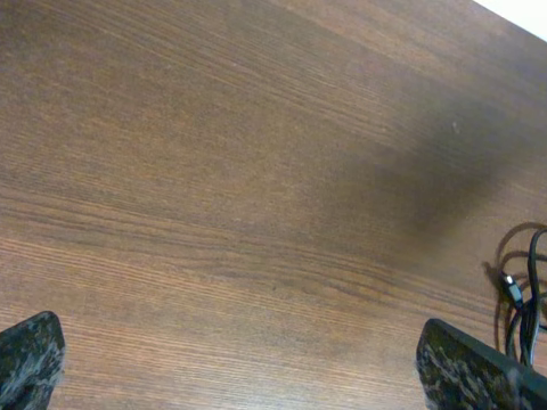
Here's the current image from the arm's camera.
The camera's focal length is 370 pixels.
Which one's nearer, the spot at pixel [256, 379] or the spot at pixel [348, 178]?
the spot at pixel [256, 379]

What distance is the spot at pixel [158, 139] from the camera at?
30.2 cm

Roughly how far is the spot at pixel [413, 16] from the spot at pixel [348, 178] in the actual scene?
23.7 cm

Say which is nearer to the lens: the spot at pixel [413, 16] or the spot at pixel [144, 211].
the spot at pixel [144, 211]

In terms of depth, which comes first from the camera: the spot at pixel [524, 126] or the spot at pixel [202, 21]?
the spot at pixel [202, 21]

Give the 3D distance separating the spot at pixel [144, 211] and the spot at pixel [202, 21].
18.7 cm

